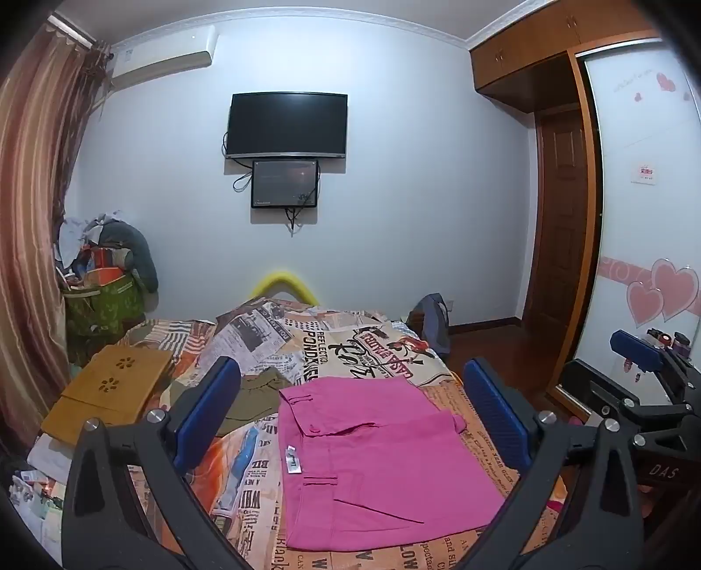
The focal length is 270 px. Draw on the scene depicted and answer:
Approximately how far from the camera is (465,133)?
1.737 meters

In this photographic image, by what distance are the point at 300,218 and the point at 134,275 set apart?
1.200 metres

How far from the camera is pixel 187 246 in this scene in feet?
4.968

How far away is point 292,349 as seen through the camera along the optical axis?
2.637 ft

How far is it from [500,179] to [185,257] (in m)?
2.470

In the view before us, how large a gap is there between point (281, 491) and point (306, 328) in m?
0.641

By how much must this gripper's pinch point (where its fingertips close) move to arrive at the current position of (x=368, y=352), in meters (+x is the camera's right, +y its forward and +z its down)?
(0.049, 0.668, 0.179)

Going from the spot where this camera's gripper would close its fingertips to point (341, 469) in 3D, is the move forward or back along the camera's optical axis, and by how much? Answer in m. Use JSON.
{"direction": "forward", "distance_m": 0.193}

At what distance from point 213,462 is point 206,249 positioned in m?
1.472

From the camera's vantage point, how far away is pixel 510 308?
227.1 cm

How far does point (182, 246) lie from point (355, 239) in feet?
3.819

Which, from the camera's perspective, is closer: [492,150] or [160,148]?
[160,148]

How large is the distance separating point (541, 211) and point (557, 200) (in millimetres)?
205

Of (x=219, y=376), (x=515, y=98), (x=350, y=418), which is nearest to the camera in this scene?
(x=219, y=376)

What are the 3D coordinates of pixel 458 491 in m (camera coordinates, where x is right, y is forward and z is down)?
(0.157, 0.284, 0.307)

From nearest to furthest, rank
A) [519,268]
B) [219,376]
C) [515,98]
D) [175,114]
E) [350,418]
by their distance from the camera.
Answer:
[219,376] < [350,418] < [175,114] < [515,98] < [519,268]

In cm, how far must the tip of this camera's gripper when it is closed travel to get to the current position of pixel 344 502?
27.4

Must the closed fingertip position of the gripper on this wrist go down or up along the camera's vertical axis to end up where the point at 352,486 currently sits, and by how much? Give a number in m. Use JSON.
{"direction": "down", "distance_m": 0.239}

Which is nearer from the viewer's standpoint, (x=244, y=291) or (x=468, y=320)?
(x=244, y=291)

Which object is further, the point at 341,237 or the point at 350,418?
the point at 341,237

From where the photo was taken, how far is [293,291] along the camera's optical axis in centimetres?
173.0

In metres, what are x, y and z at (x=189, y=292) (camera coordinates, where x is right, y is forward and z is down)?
(-1.097, 1.586, 0.070)

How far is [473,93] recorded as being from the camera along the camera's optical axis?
65.30 inches

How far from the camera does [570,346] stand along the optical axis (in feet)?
3.540

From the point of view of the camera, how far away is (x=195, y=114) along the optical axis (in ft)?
4.260

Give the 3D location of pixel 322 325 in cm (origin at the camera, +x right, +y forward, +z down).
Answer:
(-10.5, 93.6, 15.2)

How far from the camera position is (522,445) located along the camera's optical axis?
0.208ft
